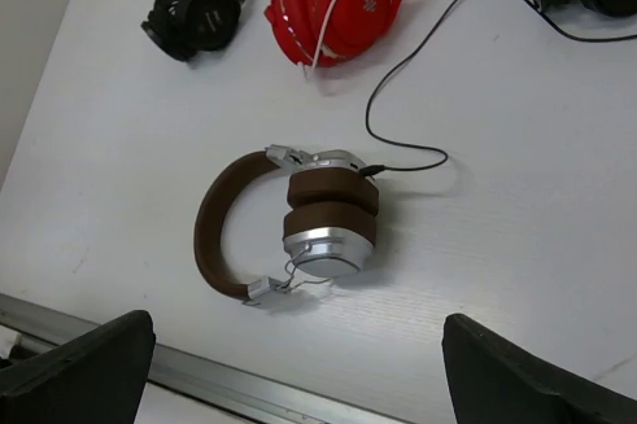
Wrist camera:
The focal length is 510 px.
side offset the red headphones at column 365, row 9:
right 0.05 m
